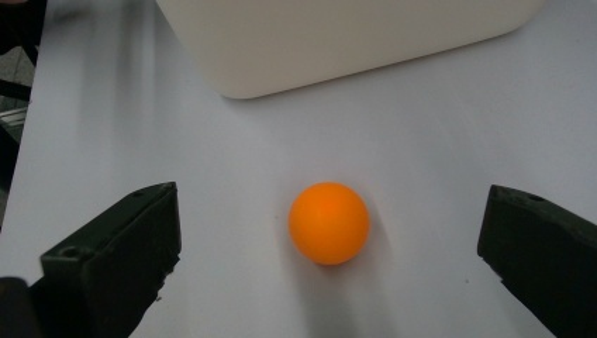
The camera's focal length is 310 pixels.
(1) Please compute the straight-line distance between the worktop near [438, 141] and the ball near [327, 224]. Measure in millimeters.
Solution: About 102 mm
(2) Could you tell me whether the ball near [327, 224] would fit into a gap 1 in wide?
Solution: Nope
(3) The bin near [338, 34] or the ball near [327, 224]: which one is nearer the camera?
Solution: The ball
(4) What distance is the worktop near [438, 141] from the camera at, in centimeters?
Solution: About 19.1 cm
